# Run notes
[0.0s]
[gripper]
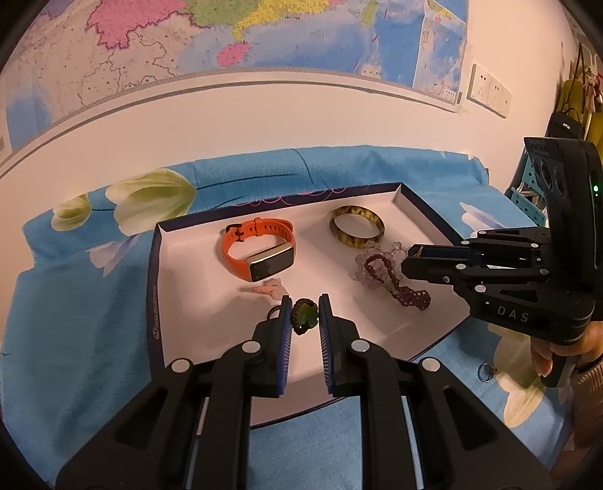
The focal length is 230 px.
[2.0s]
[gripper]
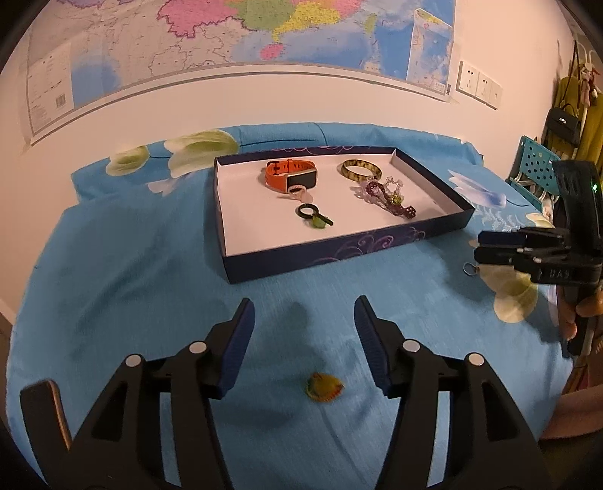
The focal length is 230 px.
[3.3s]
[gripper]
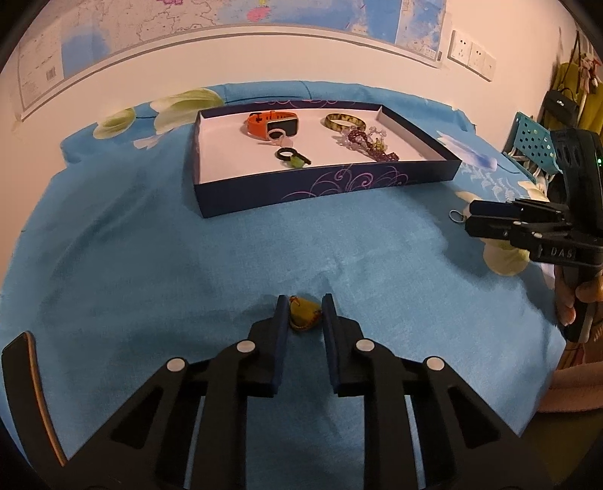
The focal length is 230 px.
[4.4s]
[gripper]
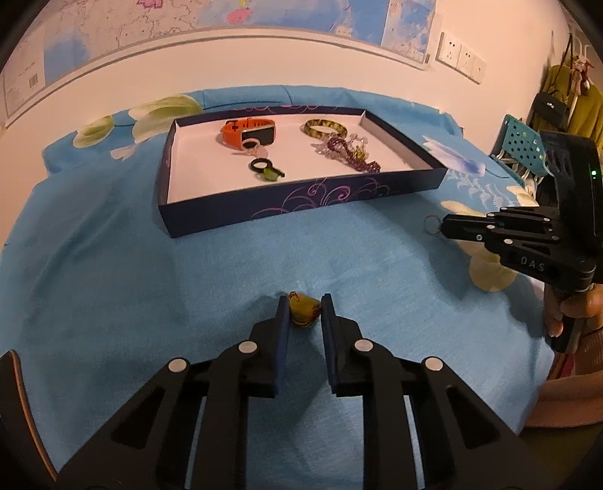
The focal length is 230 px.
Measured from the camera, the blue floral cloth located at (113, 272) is 0.124 m away.
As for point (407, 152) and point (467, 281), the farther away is point (407, 152).
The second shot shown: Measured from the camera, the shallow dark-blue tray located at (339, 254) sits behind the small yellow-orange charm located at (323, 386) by 0.075 m.
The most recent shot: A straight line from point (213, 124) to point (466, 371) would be 0.365 m long.
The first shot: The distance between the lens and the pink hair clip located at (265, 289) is 0.183 m.
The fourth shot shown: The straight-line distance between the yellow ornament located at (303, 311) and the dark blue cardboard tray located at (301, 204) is 0.092 m.
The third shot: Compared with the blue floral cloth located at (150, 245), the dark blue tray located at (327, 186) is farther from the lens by 0.044 m.
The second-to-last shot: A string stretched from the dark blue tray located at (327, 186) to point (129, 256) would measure 0.168 m.
